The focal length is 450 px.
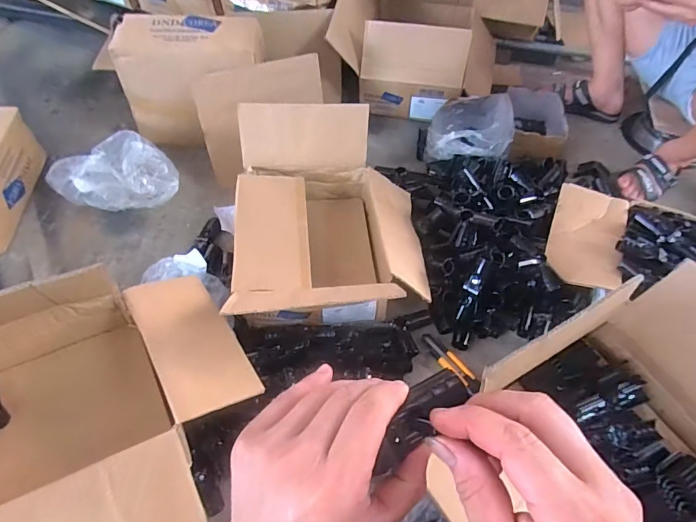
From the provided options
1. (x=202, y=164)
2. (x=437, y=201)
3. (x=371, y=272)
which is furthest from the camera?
(x=202, y=164)

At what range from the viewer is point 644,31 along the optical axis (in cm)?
128.3

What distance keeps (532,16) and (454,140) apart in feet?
1.927

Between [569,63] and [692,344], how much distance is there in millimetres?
1309

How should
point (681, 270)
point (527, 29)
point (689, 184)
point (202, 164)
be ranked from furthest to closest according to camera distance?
point (527, 29)
point (689, 184)
point (202, 164)
point (681, 270)

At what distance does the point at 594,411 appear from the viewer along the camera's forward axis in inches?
27.61

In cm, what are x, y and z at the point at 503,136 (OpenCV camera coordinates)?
(38.4, -30.9, 112.2)

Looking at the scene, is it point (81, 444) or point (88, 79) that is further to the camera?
point (88, 79)

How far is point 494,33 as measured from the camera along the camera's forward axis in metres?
1.448

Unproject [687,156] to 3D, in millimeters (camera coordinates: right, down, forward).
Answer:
(831, -256, 1127)

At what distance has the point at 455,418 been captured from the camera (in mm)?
243

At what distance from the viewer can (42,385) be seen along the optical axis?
70.2 cm

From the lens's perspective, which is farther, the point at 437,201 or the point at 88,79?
the point at 88,79

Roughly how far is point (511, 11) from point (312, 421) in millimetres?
1475

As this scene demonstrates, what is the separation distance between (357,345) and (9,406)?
55.5 cm

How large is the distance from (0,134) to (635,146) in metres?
1.700

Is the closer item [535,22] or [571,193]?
[571,193]

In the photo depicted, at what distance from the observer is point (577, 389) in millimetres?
735

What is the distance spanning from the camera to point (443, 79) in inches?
47.69

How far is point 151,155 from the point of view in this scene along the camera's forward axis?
0.991 metres

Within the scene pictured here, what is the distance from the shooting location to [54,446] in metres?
0.664

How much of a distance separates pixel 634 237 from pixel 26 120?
146.5 centimetres

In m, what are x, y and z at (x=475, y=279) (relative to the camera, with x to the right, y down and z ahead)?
(0.244, 0.036, 0.868)
